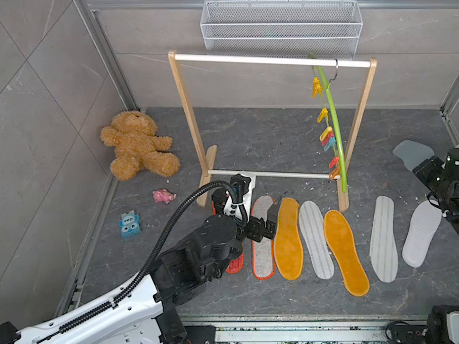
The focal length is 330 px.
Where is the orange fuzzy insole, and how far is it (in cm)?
(340, 236), 91.4 cm
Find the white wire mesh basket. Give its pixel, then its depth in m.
(340, 22), 0.939 m
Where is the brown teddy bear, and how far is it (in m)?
(134, 138), 1.041 m
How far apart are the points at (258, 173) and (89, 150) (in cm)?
51.5
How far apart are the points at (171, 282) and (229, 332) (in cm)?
34.6
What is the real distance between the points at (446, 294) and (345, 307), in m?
0.26
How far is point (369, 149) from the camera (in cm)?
111.8
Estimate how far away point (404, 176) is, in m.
1.05
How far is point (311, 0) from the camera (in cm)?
91.2
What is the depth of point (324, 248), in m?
0.89
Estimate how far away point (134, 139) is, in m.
1.03
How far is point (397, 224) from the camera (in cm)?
93.9
